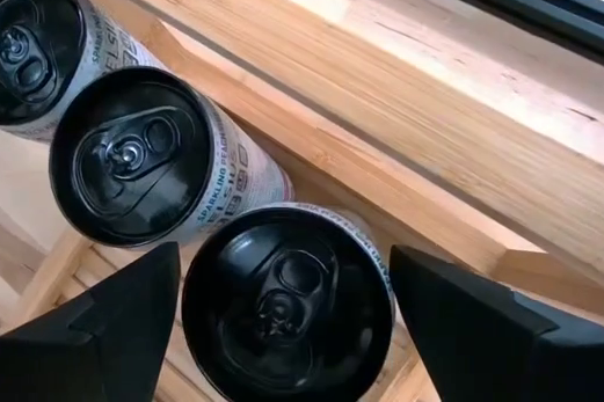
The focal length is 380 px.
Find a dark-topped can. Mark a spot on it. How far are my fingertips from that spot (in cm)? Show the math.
Where the fingertips would meet: at (295, 256), depth ≈ 10.9 cm
Dark-topped can: at (289, 311), depth ≈ 9.2 cm
Ahead = object depth − fingertip depth = 9.2 − 10.9 = -1.7 cm
Right of the fingertips ≈ -0.3 cm
Down from the fingertips ≈ 1.1 cm
Straight-line distance = √(ahead² + right² + down²) = √((-1.7)² + (-0.3)² + 1.1²) = 2.0 cm
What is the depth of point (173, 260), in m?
0.094
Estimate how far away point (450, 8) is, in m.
0.247
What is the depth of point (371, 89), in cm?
8.6
